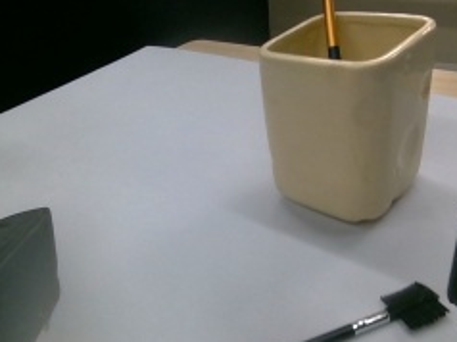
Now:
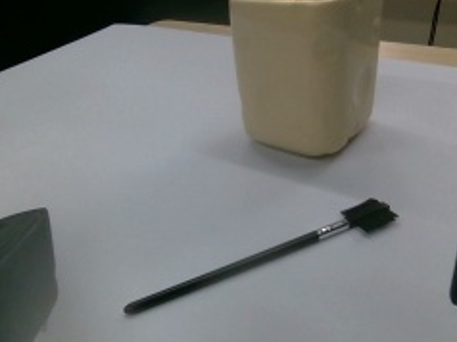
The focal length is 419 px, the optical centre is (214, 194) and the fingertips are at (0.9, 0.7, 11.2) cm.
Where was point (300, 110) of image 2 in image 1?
[337, 175]
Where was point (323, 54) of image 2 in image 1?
[365, 119]
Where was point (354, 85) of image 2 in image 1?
[399, 147]
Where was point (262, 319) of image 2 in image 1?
out of view
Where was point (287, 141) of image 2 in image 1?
[322, 203]
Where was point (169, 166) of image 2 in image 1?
[193, 224]
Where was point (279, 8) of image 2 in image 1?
[314, 69]
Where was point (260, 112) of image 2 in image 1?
[292, 172]
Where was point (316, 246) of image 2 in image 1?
out of view
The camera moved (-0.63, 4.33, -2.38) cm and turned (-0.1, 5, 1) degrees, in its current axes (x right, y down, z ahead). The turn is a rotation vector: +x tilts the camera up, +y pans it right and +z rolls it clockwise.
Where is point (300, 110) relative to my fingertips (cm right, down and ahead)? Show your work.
In image 1: (337, 175)
Lens distortion: small
Corrected for the turn = (337, 175) rotated by (0.1, -5, -1) degrees = (298, 173)
Shift in y = 173 - 110 = 63 px
Pixels from centre = 173 - 194 = -21 px
Depth = (focal length * move down - pixels from centre * move ahead) / shift = (419 * 4.33 - (-21) * (-2.38)) / 63 = (1814.27 - 49.98) / 63 = 1764.29 / 63 = 28.0 cm
Right of the camera = (x - centre x) * depth / focal length = (300 - 214) * 28.0 / 419 = 5.7 cm
Down from the camera = (y - centre y) * depth / focal length = (110 - 194) * 28.0 / 419 = -5.6 cm
From the fingertips = (right, down, depth) - fingertips = (5.7, -5.6, 28.0) - (0.9, 0.7, 11.2) = (4.8, -6.3, 16.8) cm
Between the fingers? no
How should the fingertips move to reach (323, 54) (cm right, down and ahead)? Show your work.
In image 1: (365, 119)
Lens distortion: small
Corrected for the turn = (365, 119) rotated by (0.1, -5, -1) degrees = (324, 118)
Shift in y = 118 - 54 = 64 px
Pixels from centre = 118 - 194 = -76 px
Depth = (focal length * move down - pixels from centre * move ahead) / shift = (419 * 4.33 - (-76) * (-2.38)) / 64 = (1814.27 - 180.88) / 64 = 1633.39 / 64 = 25.5 cm
Right of the camera = (x - centre x) * depth / focal length = (323 - 214) * 25.5 / 419 = 6.6 cm
Down from the camera = (y - centre y) * depth / focal length = (54 - 194) * 25.5 / 419 = -8.5 cm
From the fingertips = (right, down, depth) - fingertips = (6.6, -8.5, 25.5) - (0.9, 0.7, 11.2) = (5.7, -9.2, 14.3) cm
Between the fingers? no
